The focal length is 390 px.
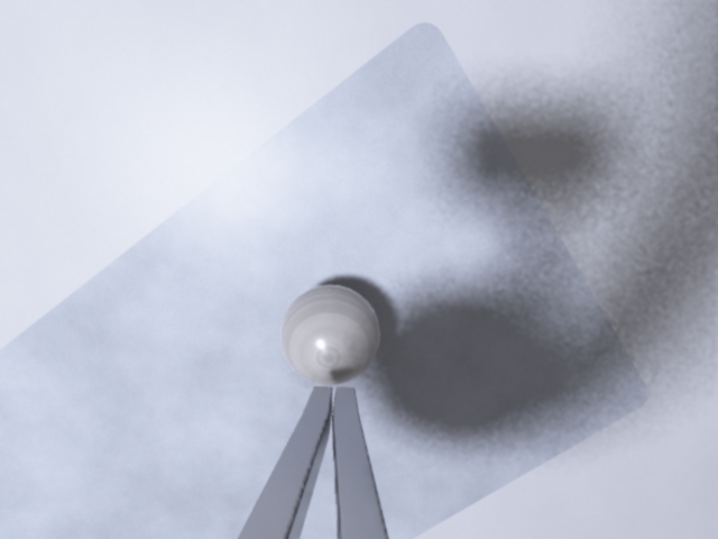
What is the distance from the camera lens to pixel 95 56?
0.169 metres

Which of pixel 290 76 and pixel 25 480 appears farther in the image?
pixel 25 480

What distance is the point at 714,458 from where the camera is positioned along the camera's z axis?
23.7cm

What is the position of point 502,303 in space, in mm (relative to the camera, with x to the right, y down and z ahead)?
(76, 18, 205)

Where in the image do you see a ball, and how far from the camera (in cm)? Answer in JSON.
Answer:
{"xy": [330, 335], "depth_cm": 15.9}

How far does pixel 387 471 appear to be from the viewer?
23.1 cm

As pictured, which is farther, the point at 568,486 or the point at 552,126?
the point at 568,486

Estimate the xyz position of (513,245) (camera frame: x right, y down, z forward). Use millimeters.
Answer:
(79, -12, 197)

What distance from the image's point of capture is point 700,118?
18.4 cm

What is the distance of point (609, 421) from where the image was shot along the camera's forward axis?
227mm

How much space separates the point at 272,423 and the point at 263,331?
5.7 cm

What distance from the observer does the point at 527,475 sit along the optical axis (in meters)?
0.236

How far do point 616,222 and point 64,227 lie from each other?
0.274 m

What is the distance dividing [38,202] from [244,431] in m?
0.156

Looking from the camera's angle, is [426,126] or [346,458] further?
[426,126]

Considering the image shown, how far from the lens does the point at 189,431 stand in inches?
8.65

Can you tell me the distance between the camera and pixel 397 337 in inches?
8.20

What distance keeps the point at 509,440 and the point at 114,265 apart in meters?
0.237
